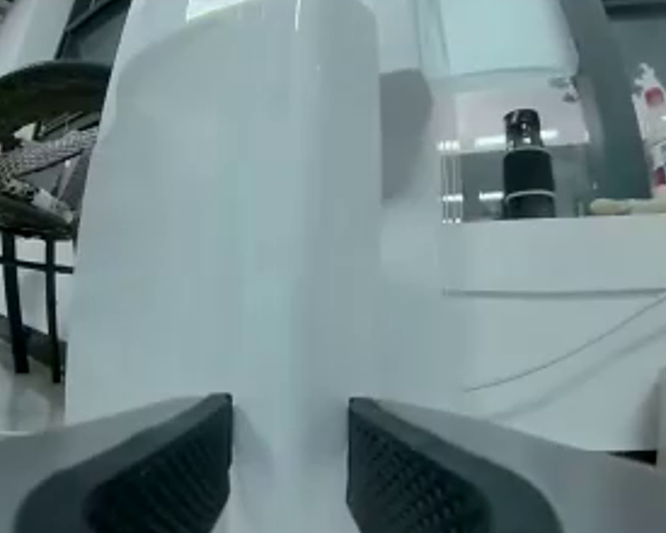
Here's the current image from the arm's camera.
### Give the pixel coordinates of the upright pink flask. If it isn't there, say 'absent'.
absent

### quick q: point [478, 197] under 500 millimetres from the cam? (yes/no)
no

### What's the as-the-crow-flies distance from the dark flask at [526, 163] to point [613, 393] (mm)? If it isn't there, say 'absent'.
399 millimetres

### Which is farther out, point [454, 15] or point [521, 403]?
point [454, 15]

